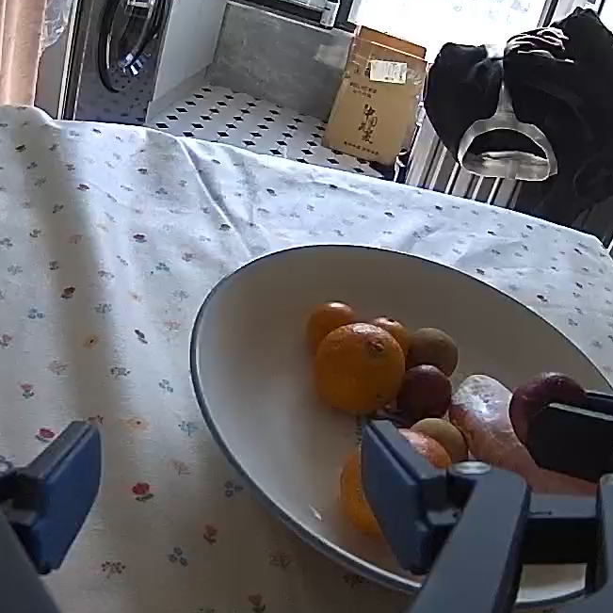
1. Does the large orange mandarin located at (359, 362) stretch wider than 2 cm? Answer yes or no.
Yes.
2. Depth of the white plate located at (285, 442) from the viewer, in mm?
Roughly 274 mm.
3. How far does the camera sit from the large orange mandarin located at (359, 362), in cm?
Roughly 28.8 cm.
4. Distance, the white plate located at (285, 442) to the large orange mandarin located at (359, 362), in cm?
Roughly 4.6 cm.
